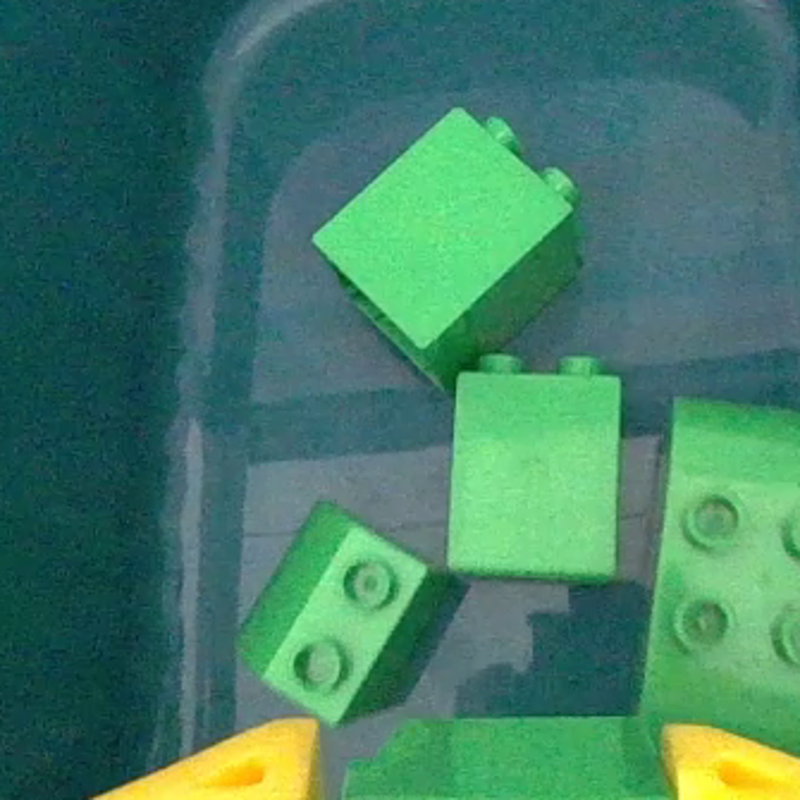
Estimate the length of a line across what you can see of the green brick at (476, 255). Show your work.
Real span ≈ 4.1 cm
Edges: (391, 166), (534, 317)
Span in the image = √((534 − 391)² + (317 − 166)²) = 208 px
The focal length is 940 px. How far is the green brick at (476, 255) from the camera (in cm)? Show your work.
Depth = focal length × real span ÷ span in the image = 940 × 4.1 ÷ 208 = 18.5 cm
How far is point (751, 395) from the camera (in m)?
0.192
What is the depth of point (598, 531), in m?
0.170
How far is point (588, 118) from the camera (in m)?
0.210
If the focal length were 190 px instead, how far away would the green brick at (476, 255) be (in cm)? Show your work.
Depth = focal length × real span ÷ span in the image = 190 × 4.1 ÷ 208 = 3.7 cm
